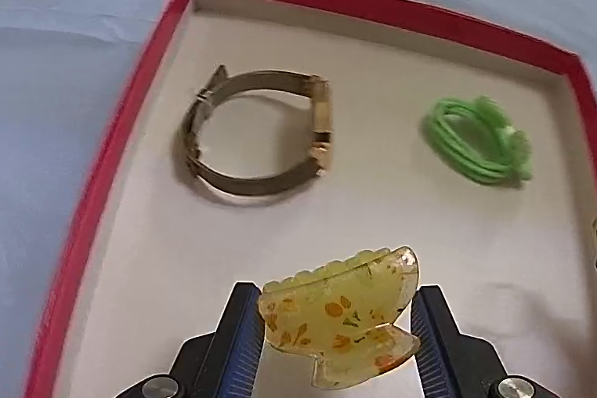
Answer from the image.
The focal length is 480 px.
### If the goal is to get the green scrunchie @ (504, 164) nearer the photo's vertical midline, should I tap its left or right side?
right

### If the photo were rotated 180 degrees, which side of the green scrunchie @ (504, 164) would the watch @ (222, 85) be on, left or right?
right

